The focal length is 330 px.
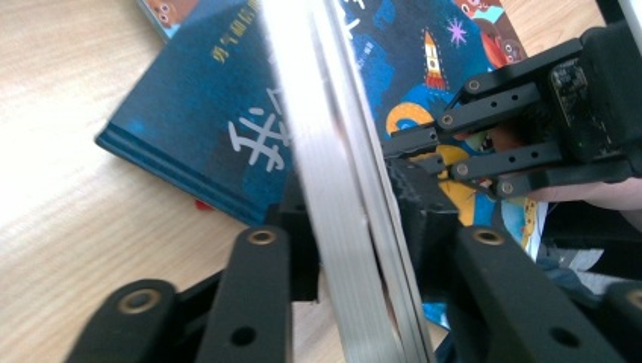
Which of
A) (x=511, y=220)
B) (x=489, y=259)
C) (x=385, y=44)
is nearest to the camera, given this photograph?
(x=489, y=259)

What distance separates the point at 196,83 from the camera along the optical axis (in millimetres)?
159

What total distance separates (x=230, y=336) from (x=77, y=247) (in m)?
0.147

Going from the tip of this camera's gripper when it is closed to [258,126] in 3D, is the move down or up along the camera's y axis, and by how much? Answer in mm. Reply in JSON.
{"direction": "up", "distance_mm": 30}

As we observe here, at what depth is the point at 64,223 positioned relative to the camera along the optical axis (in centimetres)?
15.3

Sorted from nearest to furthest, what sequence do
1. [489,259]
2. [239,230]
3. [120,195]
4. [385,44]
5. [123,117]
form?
[489,259] → [123,117] → [120,195] → [239,230] → [385,44]

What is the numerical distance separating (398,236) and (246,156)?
0.348 feet

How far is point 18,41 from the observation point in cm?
15.4

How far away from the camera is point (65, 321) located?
0.150m

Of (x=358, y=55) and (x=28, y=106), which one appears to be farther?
(x=358, y=55)

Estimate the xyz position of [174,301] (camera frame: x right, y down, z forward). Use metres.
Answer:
(-0.027, 0.022, 0.060)

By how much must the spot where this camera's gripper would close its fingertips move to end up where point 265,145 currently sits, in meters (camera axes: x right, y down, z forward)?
(-0.038, -0.020, 0.059)

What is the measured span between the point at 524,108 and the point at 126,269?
22.6 cm

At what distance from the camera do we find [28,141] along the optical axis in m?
0.151

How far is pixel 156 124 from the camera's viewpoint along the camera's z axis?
0.149 m

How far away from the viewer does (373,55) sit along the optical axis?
207mm

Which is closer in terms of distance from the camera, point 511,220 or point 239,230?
point 239,230

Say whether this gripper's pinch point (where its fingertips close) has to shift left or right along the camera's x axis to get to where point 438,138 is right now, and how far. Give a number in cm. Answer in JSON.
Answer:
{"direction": "right", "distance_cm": 5.1}

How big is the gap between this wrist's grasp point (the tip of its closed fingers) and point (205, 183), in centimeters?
7.8

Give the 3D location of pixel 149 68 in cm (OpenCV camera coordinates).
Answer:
(-7.9, -5.2, 15.0)

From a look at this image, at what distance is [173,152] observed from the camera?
151 mm

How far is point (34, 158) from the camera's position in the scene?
0.151 metres

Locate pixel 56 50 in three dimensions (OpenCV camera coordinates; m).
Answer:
(-0.129, -0.064, 0.159)

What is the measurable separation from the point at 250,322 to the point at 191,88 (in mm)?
136

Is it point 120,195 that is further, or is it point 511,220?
point 511,220

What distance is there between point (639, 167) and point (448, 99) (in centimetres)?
11.0

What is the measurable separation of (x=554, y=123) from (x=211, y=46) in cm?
18.4
